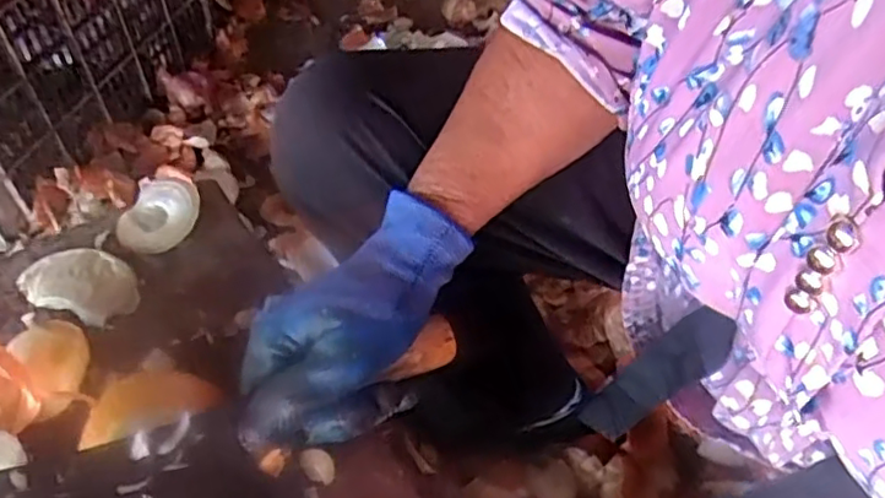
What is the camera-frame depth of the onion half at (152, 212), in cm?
45.2
